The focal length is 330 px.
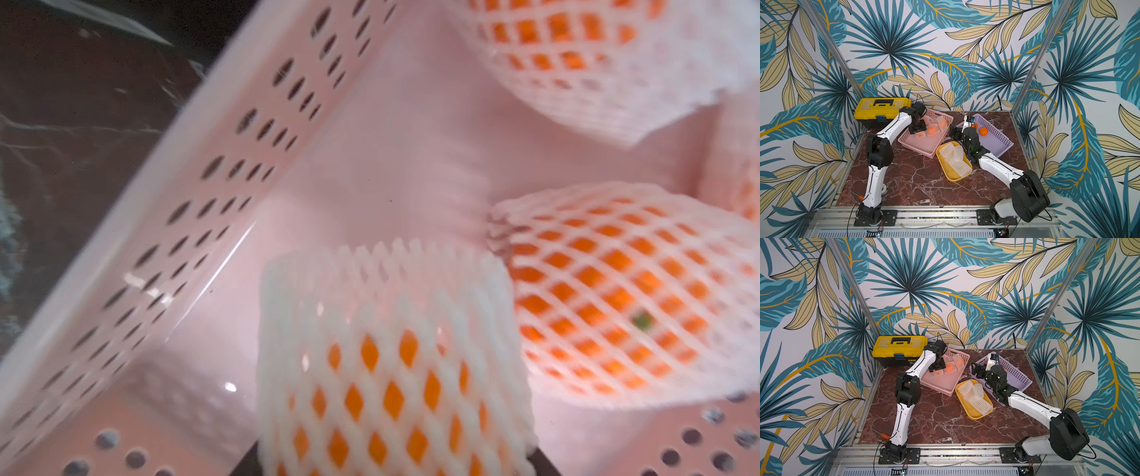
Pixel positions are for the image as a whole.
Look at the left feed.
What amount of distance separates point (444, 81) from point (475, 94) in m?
0.01

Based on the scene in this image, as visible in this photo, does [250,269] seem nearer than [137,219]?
No

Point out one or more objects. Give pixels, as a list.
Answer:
- pink basket (229, 172)
- orange (393, 398)
- net (391, 315)

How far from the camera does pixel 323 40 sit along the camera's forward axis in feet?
0.31

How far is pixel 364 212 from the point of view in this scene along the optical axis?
0.16 metres

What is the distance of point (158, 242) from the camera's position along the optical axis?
92mm

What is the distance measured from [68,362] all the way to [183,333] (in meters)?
0.07

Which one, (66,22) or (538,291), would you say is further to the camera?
(66,22)

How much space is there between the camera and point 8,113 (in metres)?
0.15

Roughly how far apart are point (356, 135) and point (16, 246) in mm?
166

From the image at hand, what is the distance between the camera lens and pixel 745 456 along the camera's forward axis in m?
0.14

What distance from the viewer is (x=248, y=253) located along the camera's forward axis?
0.16m

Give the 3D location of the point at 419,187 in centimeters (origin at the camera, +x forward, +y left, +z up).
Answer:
(15.5, -1.9, 2.2)

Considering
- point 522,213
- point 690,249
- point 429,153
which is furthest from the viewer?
point 429,153

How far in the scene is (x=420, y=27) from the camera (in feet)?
0.47

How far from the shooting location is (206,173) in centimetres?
8.8

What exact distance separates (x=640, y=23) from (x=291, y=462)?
0.13 metres

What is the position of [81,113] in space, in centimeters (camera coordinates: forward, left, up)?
(15.1, 13.1, 5.1)
